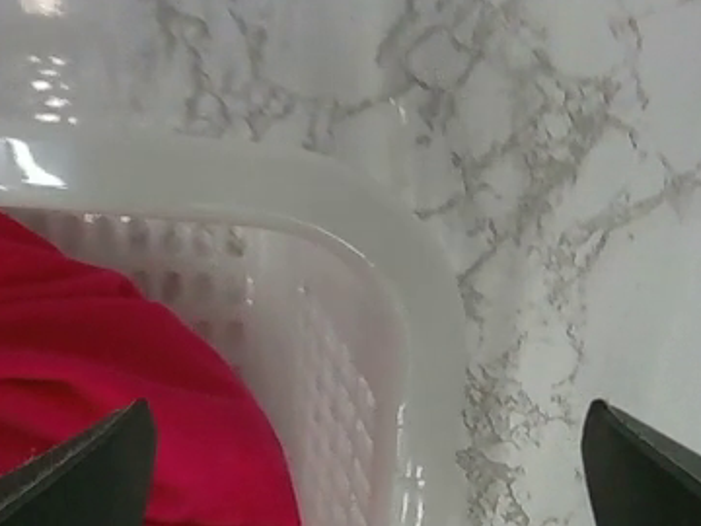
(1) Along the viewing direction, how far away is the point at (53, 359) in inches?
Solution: Measured from the camera, the point at (53, 359) is 7.3in away.
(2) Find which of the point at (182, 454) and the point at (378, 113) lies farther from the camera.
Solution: In this photo, of the point at (182, 454) and the point at (378, 113), the more distant one is the point at (378, 113).
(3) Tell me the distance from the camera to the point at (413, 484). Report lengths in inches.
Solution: The distance from the camera to the point at (413, 484) is 5.8in.
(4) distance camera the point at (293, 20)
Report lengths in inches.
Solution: The estimated depth of the point at (293, 20) from the camera is 8.5in.
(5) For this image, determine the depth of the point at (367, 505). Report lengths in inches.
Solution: The camera sees the point at (367, 505) at a depth of 6.3in.
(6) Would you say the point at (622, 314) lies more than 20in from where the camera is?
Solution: No.
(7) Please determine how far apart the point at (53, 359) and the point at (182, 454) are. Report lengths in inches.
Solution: The estimated distance from the point at (182, 454) to the point at (53, 359) is 1.6in.
